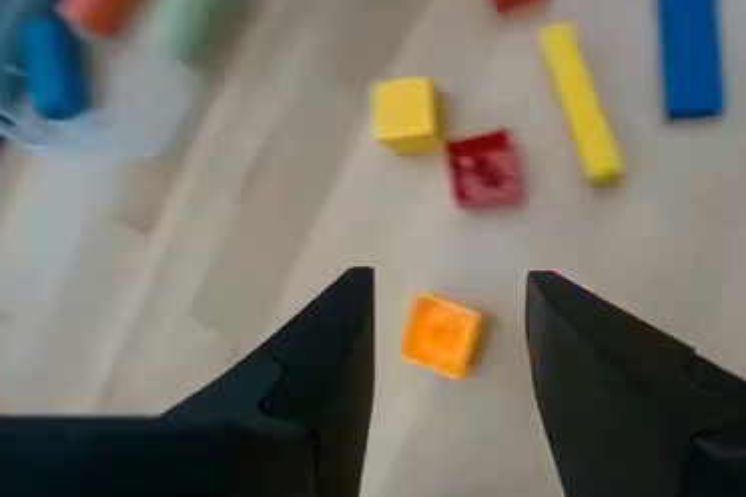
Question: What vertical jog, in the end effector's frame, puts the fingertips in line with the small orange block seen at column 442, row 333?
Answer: Estimate: 111 mm down.

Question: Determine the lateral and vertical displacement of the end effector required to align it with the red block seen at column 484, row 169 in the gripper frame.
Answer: It's 41 mm right and 42 mm down.

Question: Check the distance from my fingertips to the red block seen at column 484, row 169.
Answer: 204 mm.

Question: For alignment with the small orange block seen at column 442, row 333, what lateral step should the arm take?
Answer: Just about 20 mm right.

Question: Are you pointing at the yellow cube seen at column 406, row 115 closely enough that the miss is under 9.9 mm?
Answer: no

